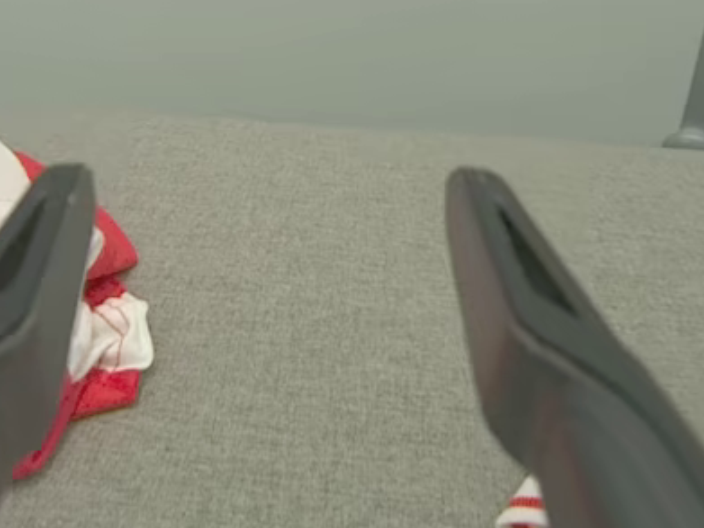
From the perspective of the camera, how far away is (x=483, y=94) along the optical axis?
2.402 ft

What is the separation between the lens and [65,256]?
9.1 centimetres

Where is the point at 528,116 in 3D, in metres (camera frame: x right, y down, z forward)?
(0.144, -0.123, 0.741)

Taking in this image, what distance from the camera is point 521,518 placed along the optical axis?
0.24 meters

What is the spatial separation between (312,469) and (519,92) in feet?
1.76

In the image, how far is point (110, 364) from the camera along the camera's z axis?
0.898ft

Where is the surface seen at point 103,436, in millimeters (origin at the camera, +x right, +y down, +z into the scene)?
(-72, 50, 257)

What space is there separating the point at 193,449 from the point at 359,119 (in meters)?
0.53

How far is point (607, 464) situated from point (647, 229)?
1.002 feet

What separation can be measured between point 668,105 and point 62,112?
49.7 centimetres

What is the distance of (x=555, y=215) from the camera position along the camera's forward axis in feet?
1.22

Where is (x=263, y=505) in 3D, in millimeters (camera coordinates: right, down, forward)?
(-24, 64, 244)

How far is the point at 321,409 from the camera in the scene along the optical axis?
27.1 cm

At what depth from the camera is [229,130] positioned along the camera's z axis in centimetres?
43.1

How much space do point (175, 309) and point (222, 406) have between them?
4.9 cm

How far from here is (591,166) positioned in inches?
16.50

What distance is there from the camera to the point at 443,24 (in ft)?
2.29
